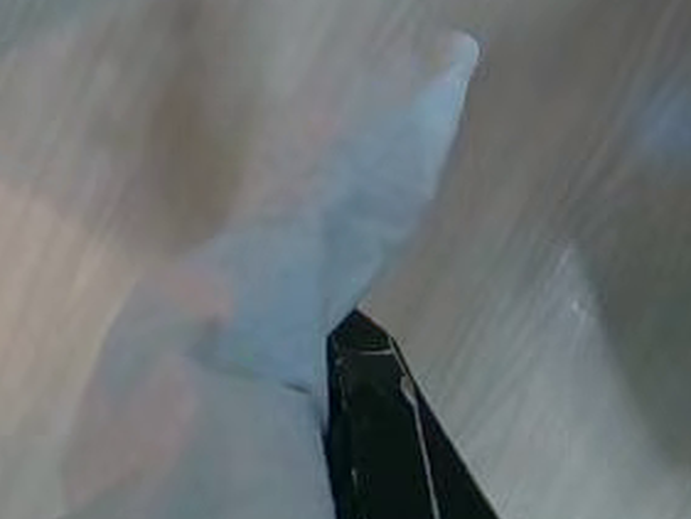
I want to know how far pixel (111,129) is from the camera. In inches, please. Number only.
29.2
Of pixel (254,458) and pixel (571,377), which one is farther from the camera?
pixel (571,377)
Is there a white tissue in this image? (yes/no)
yes
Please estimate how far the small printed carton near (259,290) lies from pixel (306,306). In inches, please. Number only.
not in this picture
